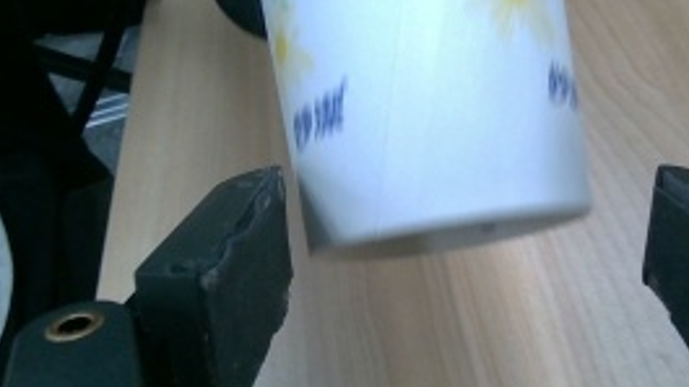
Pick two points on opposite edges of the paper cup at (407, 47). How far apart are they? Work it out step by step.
Physical span: about 5.1 cm
Endpoints: (277, 66), (566, 24)
Span in the image = sqrt((566 - 277)^2 + (66 - 24)^2) = 292 px
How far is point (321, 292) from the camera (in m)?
0.220
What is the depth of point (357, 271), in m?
0.223
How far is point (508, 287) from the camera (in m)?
0.208
